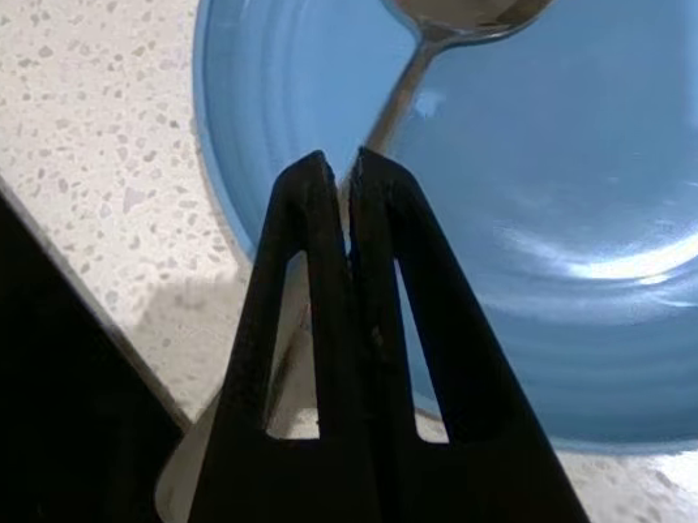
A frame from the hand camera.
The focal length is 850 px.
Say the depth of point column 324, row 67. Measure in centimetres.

23.8 centimetres

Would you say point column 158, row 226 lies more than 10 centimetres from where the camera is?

yes

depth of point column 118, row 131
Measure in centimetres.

25.0 centimetres

